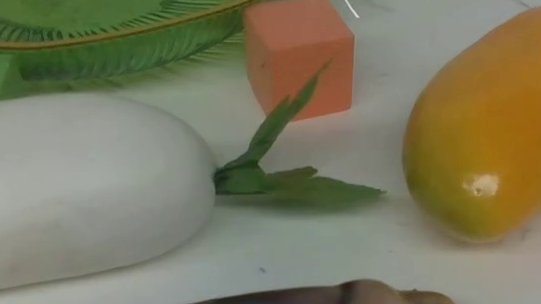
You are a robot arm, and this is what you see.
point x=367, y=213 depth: 313 millimeters
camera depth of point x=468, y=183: 262 millimeters
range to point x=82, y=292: 289 millimeters
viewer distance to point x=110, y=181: 269 millimeters
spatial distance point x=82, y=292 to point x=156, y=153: 53 millimeters
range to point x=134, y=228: 275 millimeters
